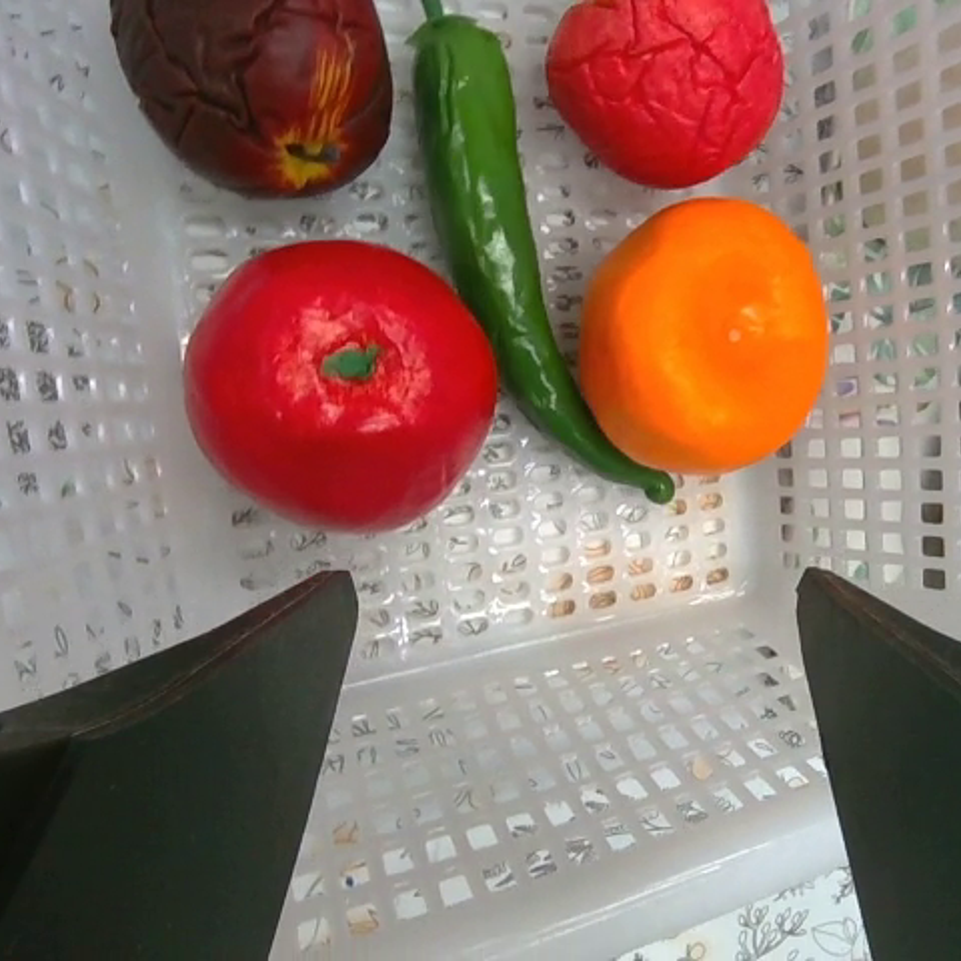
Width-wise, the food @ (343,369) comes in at 0.071m.
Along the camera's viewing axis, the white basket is 0.218m out.
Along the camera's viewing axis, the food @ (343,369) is 0.176m out.
